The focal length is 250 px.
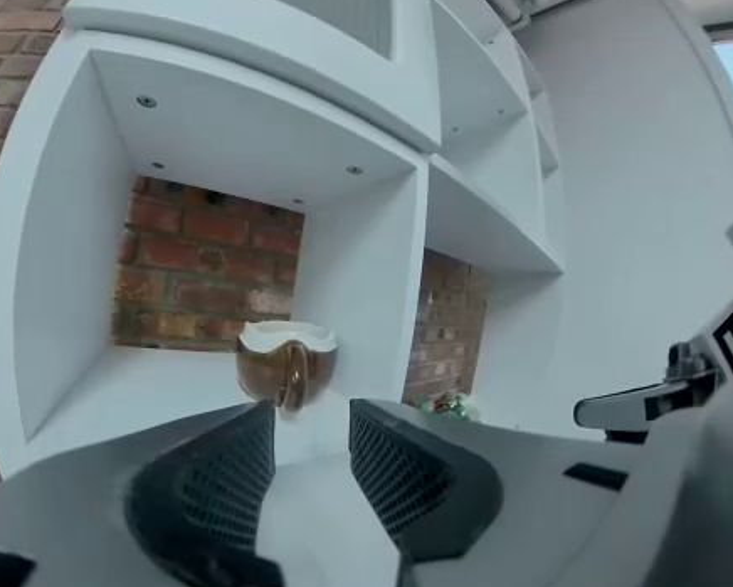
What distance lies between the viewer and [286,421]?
19.1 cm

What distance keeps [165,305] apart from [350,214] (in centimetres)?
33.0

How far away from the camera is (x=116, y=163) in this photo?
153 mm

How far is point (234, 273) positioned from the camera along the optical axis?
0.41m

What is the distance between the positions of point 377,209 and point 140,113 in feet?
0.75

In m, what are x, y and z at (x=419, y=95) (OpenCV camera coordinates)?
(0.054, -0.175, 0.193)

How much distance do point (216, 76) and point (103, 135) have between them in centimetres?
11.4

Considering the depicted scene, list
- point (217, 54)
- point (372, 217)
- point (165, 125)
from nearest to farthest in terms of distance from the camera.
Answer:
point (217, 54) < point (165, 125) < point (372, 217)

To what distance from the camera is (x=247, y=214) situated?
0.41 meters

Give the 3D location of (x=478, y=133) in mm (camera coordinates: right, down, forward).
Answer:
(304, -404, 582)

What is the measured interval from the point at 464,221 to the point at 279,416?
14.92 inches

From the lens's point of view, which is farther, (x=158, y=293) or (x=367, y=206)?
(x=158, y=293)

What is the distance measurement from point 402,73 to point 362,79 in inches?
2.16

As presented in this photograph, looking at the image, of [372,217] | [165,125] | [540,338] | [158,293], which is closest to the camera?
[165,125]

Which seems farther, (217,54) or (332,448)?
(332,448)

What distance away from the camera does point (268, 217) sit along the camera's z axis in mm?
437

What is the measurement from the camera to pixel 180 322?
1.148 ft

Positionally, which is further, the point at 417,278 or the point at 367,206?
the point at 367,206

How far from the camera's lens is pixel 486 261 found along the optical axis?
0.71 metres

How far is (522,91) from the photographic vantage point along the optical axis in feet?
1.61

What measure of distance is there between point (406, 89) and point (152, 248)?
1.346ft

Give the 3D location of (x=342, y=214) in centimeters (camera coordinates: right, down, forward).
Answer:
(-2.8, -9.6, 29.9)

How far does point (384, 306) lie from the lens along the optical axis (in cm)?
23.1
